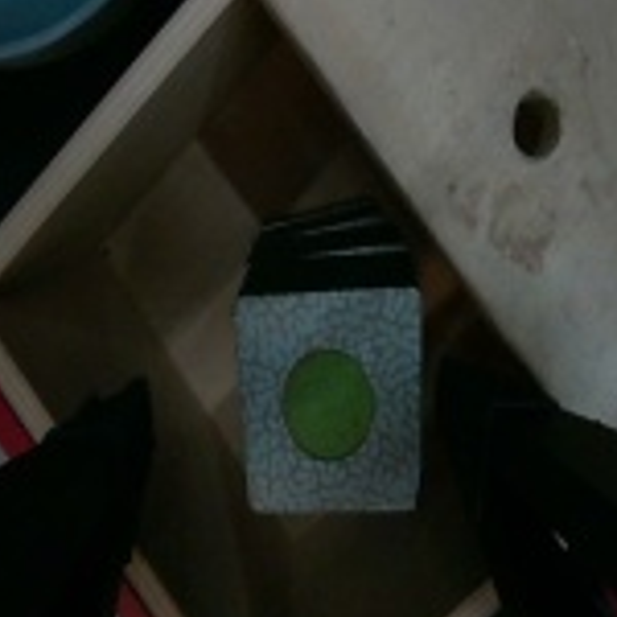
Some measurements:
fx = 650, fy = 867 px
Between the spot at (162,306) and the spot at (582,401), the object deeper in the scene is the spot at (162,306).
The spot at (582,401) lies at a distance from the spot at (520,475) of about 2cm.
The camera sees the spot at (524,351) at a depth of 12cm.
